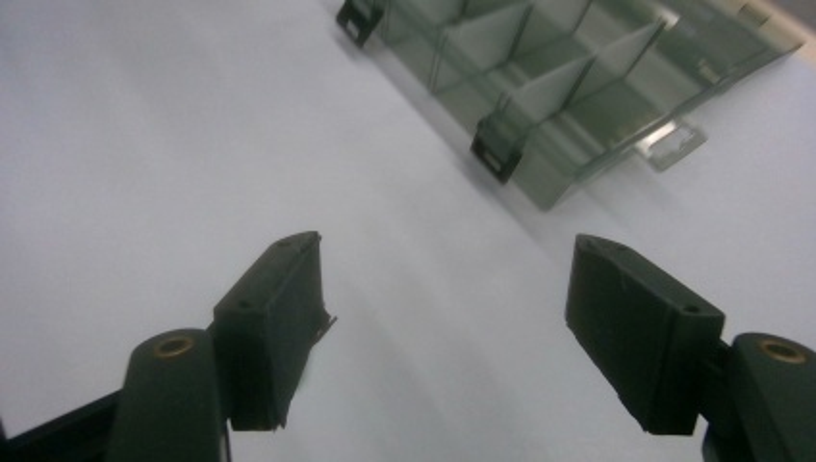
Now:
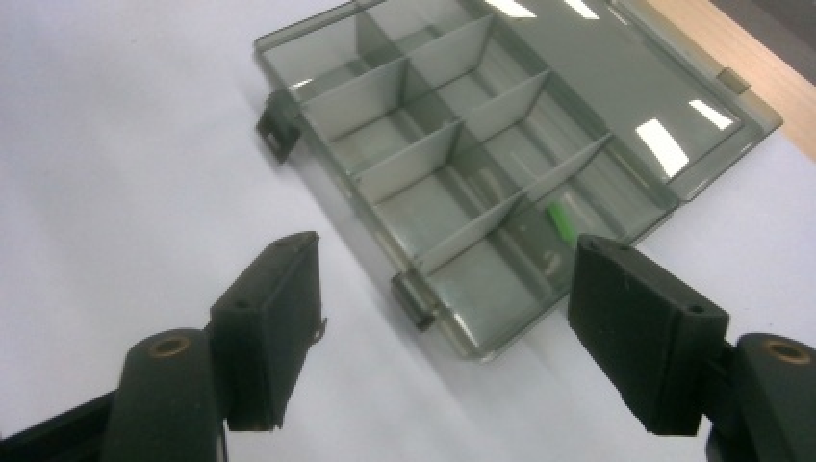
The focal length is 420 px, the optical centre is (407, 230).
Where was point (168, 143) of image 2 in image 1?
[253, 32]
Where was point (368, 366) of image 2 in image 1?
[452, 212]
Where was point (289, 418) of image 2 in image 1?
[381, 250]
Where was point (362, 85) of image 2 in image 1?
out of view
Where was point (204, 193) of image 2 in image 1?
[289, 71]
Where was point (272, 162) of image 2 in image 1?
[349, 51]
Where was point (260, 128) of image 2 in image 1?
[340, 16]
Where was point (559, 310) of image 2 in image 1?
[621, 178]
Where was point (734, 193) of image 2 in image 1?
[765, 100]
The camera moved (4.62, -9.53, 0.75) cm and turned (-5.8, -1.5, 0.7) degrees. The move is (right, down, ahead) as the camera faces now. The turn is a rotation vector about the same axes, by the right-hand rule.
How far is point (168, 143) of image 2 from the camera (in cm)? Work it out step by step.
Match in image 1: (253, 32)
Lens distortion: small
Without the rotation = (253, 32) rotated by (5.8, 1.5, -0.7) degrees = (255, -19)
Parallax in y = -19 - 143 = -162 px
Pixels from centre = -19 - 230 = -249 px
Depth = (focal length · move down - pixels from centre · move ahead) / parallax = (420 · (-9.53) - (-249) · 0.75) / (-162) = (-4002.6 - (-186.75)) / (-162) = -3815.85 / (-162) = 23.6 cm
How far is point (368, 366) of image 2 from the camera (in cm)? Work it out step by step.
Match in image 1: (452, 212)
Lens distortion: small
Without the rotation = (452, 212) rotated by (5.8, 1.5, -0.7) degrees = (463, 168)
Parallax in y = 168 - 366 = -198 px
Pixels from centre = 168 - 230 = -62 px
Depth = (focal length · move down - pixels from centre · move ahead) / parallax = (420 · (-9.53) - (-62) · 0.75) / (-198) = (-4002.6 - (-46.5)) / (-198) = -3956.1 / (-198) = 20.0 cm
